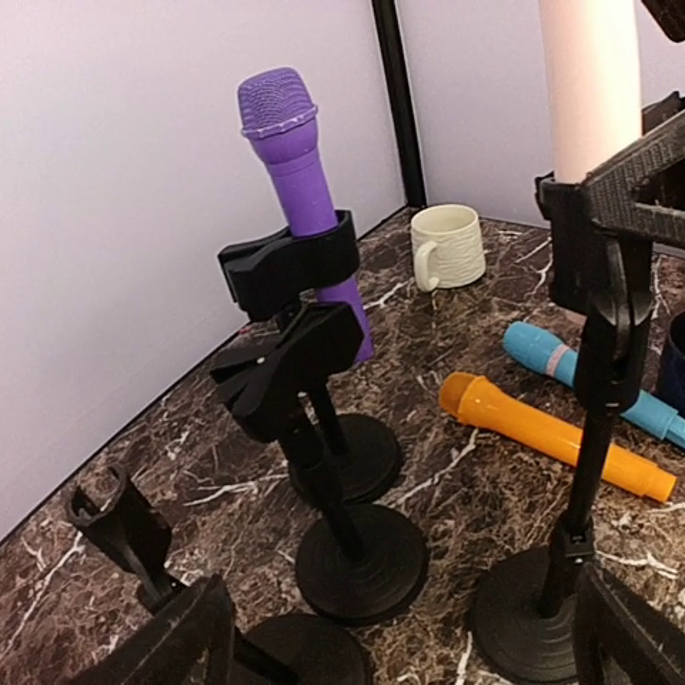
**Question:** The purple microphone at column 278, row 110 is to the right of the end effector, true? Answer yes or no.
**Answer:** no

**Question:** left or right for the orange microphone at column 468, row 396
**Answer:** right

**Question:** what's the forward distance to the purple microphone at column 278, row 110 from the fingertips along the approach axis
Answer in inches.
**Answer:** 8.8 in

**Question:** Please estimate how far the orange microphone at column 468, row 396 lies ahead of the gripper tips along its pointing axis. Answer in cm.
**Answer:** 32.4 cm

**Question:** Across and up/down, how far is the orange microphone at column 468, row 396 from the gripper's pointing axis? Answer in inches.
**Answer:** 2.6 in right, 5.3 in down

